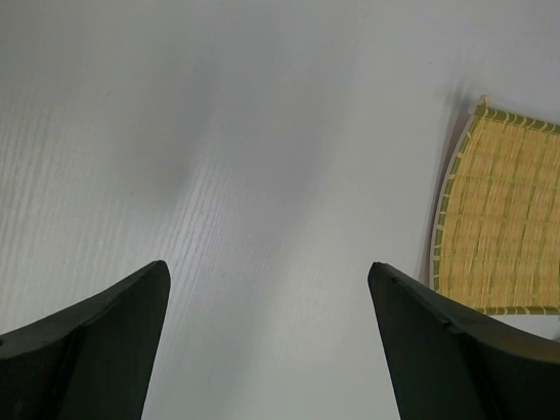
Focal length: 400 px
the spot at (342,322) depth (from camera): 367 millimeters
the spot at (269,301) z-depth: 334 millimeters
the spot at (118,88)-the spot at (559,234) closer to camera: The spot at (118,88)
